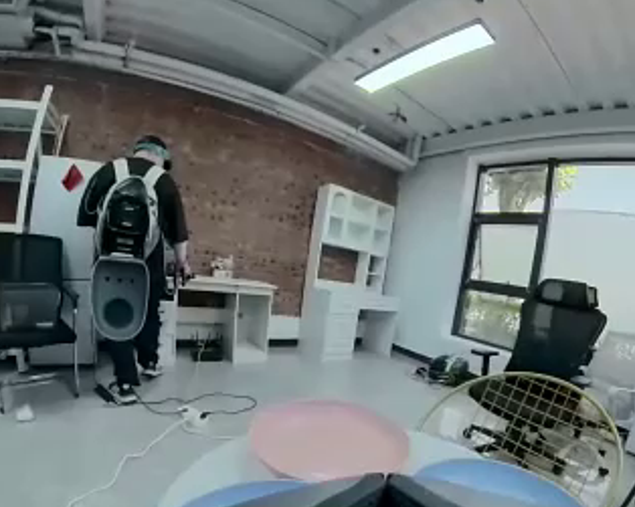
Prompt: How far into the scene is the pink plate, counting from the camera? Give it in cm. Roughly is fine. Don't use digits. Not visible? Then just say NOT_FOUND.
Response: Forty-four centimetres.

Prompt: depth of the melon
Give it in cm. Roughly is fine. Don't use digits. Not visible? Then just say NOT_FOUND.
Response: NOT_FOUND

